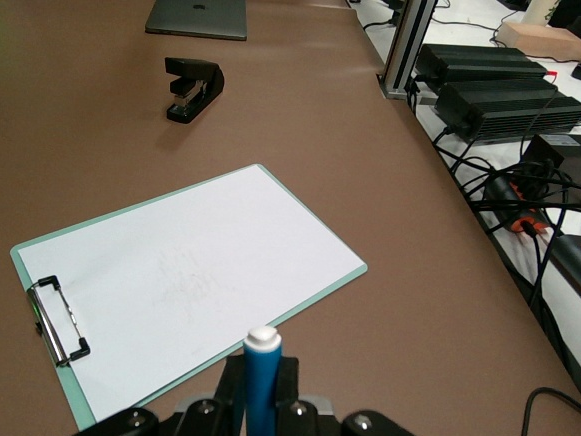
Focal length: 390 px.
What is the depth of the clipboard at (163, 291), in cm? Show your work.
Actual size ≈ 29.7 cm
Edges: (58, 333), (327, 228)
Size in pixels = √((327 - 58)² + (333 - 228)²) = 289 px
Distance = focal length · actual size / size in pixels = 390 · 29.7 / 289 = 40.1 cm
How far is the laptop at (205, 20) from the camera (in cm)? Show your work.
Actual size ≈ 21.9 cm
Edges: (147, 20), (245, 20)
Size in pixels = 245 - 147 = 98 px
Distance = focal length · actual size / size in pixels = 390 · 21.9 / 98 = 87.2 cm
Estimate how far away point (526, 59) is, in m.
0.841
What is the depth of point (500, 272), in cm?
46.0
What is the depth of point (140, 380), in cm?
31.7
